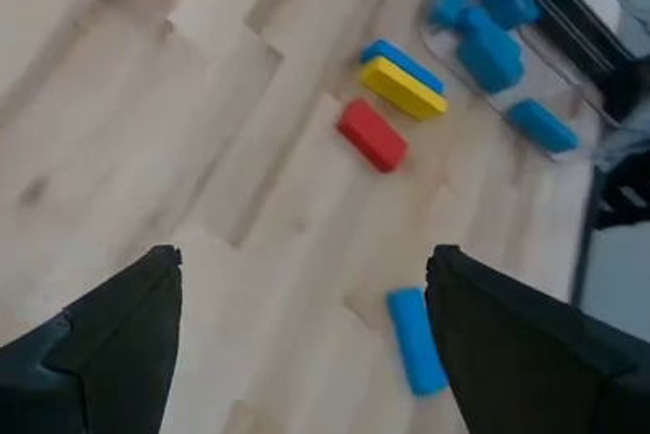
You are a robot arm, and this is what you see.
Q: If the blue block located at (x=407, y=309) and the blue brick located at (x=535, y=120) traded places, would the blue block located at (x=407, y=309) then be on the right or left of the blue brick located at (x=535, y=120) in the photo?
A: Right
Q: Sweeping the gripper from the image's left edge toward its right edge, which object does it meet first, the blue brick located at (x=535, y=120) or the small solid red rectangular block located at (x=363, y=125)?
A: The small solid red rectangular block
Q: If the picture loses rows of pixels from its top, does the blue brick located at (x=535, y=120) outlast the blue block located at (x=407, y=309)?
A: No
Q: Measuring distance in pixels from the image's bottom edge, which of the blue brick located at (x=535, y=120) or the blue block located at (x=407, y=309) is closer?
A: The blue block
